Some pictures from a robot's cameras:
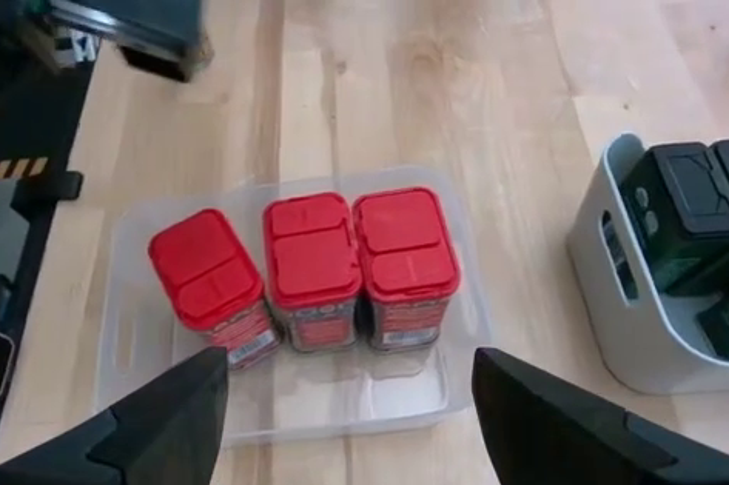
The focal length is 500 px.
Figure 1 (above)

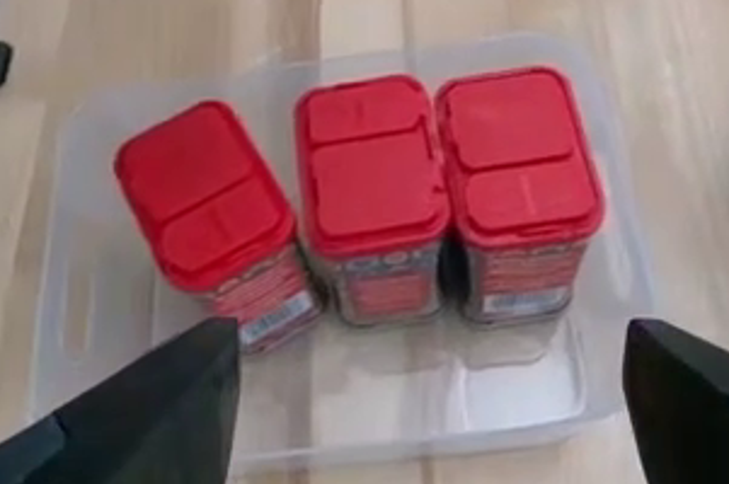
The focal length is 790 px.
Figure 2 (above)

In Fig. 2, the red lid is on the left.
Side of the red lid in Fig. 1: left.
